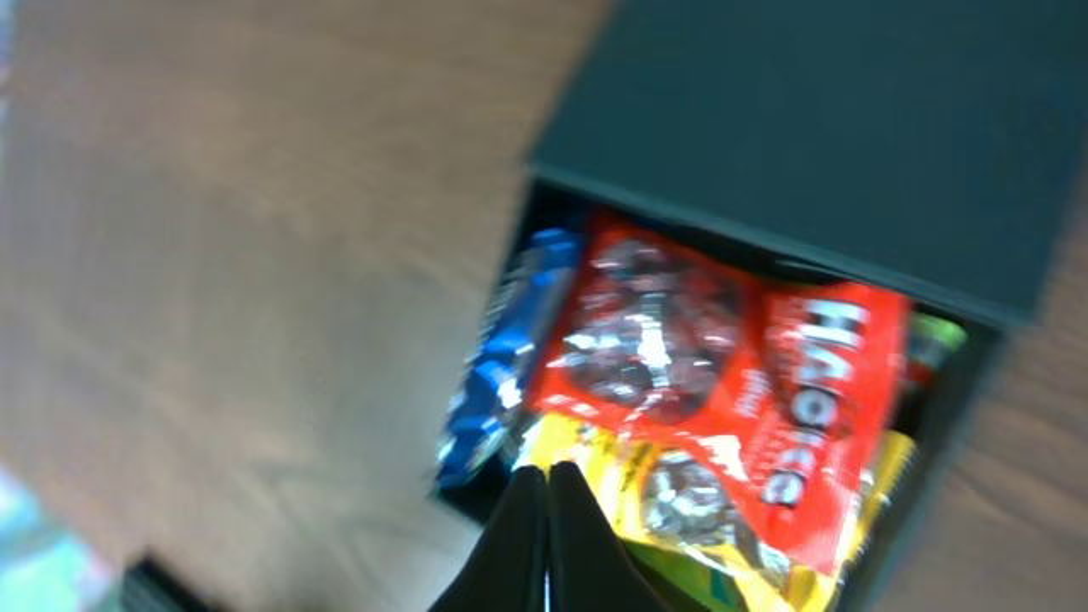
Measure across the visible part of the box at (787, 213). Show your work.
Actual span: about 19.5 cm
Edge pixels: (568, 94), (1009, 333)
Span in pixels = sqrt((1009 - 568)^2 + (333 - 94)^2) = 502 px
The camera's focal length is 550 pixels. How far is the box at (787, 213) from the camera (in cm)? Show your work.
Distance = focal length * actual span / span in pixels = 550 * 19.5 / 502 = 21.4 cm
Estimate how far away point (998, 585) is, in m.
0.257
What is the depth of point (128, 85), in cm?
50.7
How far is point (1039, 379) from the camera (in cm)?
24.3
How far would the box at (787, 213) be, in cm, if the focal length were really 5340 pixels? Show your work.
Distance = focal length * actual span / span in pixels = 5340 * 19.5 / 502 = 207.4 cm
